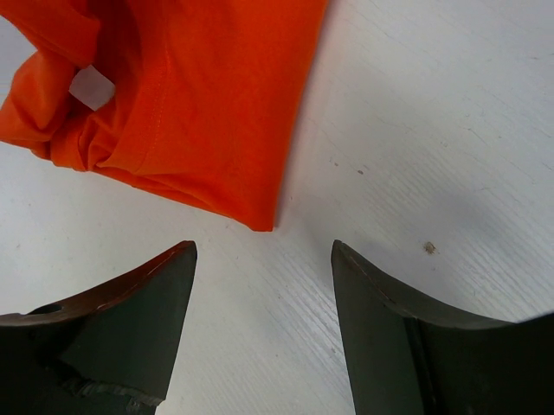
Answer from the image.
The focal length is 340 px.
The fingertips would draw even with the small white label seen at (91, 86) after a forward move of 11.1 cm.
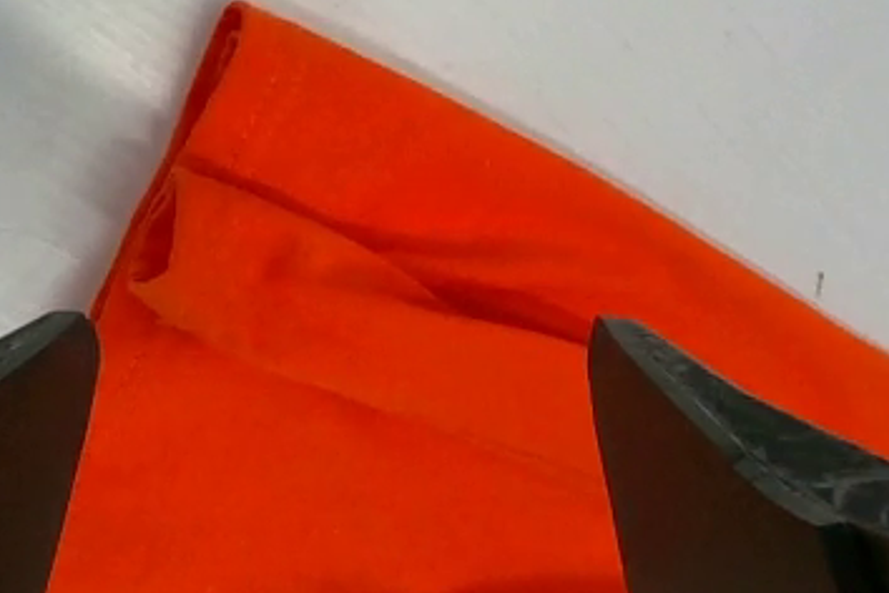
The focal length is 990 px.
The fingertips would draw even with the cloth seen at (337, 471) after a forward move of 4.4 cm.
